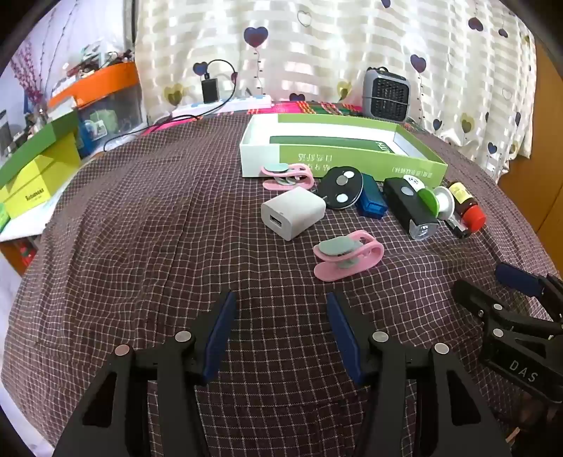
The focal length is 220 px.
What's the straight distance from the power strip near x=228, y=107 over to the pink clip near x=347, y=255? Give it in centimetres.
Approximately 49.1 cm.

Identify whichever of the black disc near x=341, y=186 and the black flashlight near x=410, y=207 lies farther from the camera.
The farther one is the black disc.

Out of point x=293, y=86 and the pink clip near x=347, y=255, which one is the farther away?
Farther: point x=293, y=86

So how much further back is the open green-and-white box near x=338, y=161 than the white charger cube near x=292, y=213, then? Give it in centimetres.
Close to 4.7 cm.

